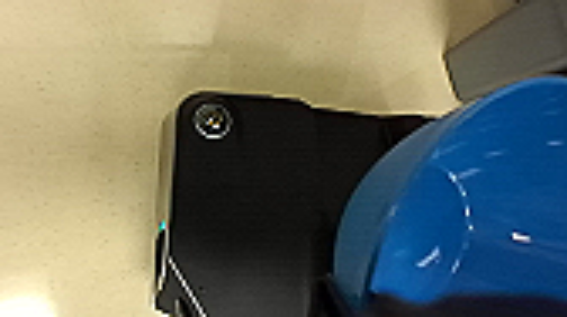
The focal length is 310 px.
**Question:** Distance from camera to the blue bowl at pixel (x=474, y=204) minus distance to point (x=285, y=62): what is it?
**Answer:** -27.1 inches

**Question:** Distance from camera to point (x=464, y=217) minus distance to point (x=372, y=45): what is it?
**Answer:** -30.7 inches

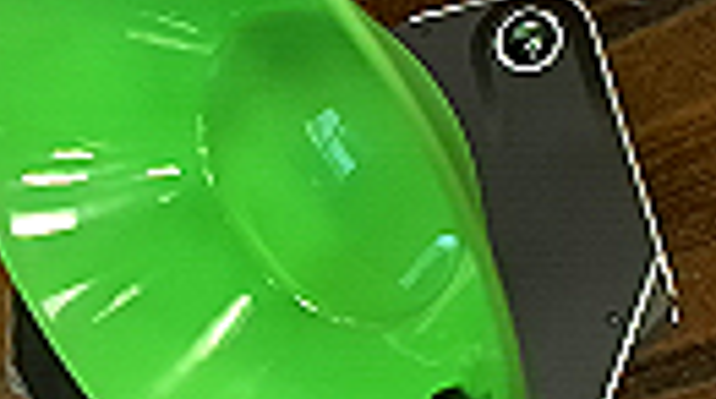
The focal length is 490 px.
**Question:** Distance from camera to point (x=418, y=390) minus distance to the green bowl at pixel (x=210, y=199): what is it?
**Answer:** -1.3 inches

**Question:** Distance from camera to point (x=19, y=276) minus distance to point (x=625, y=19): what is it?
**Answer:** -18.2 inches

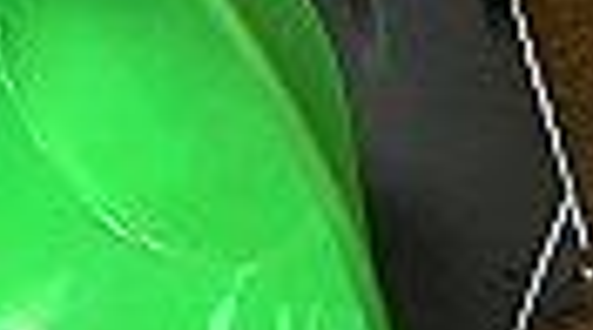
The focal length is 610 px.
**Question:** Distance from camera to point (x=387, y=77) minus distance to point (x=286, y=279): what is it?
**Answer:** 10.6 inches

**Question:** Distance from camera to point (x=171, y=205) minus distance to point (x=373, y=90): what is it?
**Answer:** -10.0 inches

